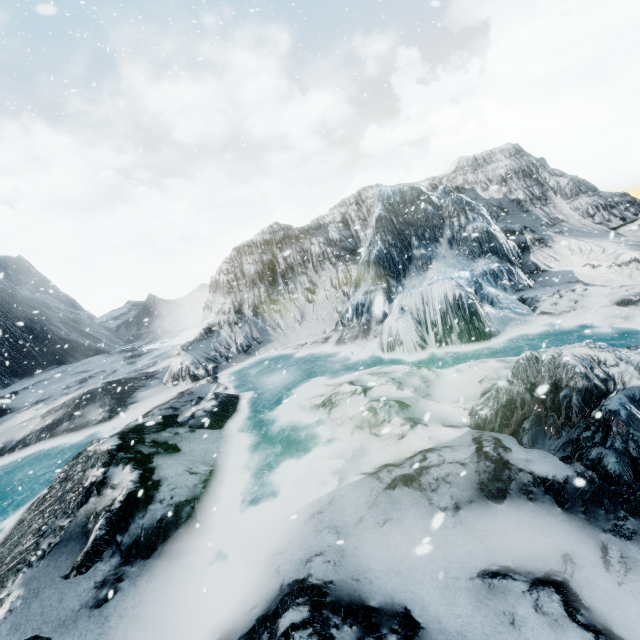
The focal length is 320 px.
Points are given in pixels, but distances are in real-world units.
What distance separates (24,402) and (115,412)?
31.1 ft

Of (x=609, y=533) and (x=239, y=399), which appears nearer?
(x=609, y=533)

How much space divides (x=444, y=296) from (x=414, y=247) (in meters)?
4.90

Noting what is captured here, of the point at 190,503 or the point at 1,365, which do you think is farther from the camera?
the point at 1,365

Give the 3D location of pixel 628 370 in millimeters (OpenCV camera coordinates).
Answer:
(3480, 570, 3609)

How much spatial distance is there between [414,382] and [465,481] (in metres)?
2.89

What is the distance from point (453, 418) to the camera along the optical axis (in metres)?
5.18

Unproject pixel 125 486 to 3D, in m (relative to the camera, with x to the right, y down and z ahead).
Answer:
(-3.12, 2.67, 5.14)

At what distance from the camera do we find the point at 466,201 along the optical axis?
1338cm

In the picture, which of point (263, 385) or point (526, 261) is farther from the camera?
point (526, 261)

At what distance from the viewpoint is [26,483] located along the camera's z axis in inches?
315

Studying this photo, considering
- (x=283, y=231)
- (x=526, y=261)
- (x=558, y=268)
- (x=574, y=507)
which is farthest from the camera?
(x=283, y=231)

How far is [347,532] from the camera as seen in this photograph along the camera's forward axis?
3682mm

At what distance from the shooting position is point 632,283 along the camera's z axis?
28.9 feet

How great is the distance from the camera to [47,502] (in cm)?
541

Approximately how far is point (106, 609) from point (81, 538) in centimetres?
129

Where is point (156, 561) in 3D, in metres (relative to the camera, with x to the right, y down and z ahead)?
(-2.09, 3.09, 4.10)

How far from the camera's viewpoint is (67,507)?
5043 mm

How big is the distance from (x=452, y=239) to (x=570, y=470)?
10963 mm

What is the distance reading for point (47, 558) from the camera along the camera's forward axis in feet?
14.0

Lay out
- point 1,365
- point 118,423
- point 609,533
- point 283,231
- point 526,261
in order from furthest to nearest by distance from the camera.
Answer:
point 1,365, point 283,231, point 526,261, point 118,423, point 609,533

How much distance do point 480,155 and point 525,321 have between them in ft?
39.8

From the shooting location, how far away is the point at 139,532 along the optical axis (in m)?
4.44
